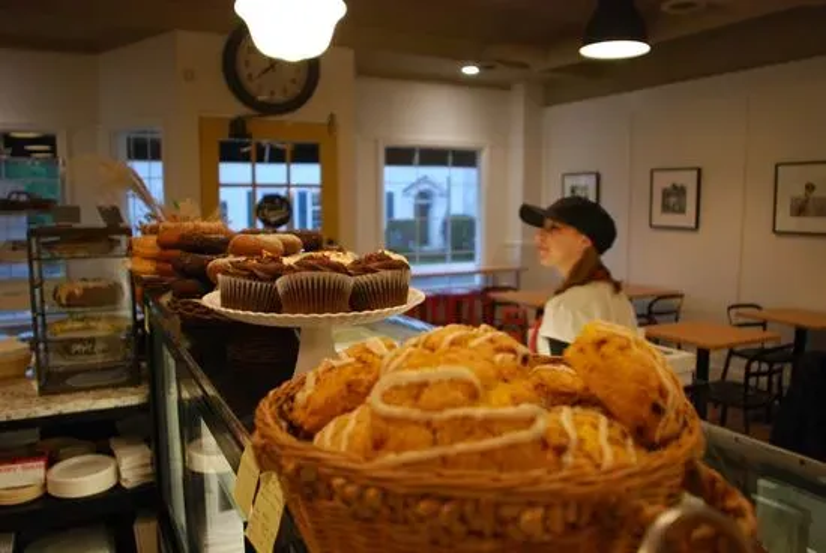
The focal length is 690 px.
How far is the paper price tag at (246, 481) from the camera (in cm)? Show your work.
Edges: (249, 443), (246, 519)
Actual span ≈ 8.8 cm
Span in pixels = √((249 − 246)² + (519 − 443)²) = 76 px
Distance = focal length × actual span / span in pixels = 690 × 8.8 / 76 = 79.9 cm
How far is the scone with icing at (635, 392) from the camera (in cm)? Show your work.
Edges: (582, 329), (681, 429)
Actual span ≈ 10.8 cm
Span in pixels = √((681 − 582)² + (429 − 329)²) = 141 px
Distance = focal length × actual span / span in pixels = 690 × 10.8 / 141 = 52.9 cm
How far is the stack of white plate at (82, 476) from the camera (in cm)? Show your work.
Edges: (46, 483), (117, 470)
Actual span ≈ 23.0 cm
Span in pixels = √((117 − 46)² + (483 − 470)²) = 72 px
Distance = focal length × actual span / span in pixels = 690 × 23.0 / 72 = 220.4 cm
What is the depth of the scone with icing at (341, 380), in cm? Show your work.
Edges: (286, 417), (396, 347)
Actual span ≈ 11.7 cm
Span in pixels = √((396 − 286)² + (417 − 347)²) = 130 px
Distance = focal length × actual span / span in pixels = 690 × 11.7 / 130 = 62.1 cm
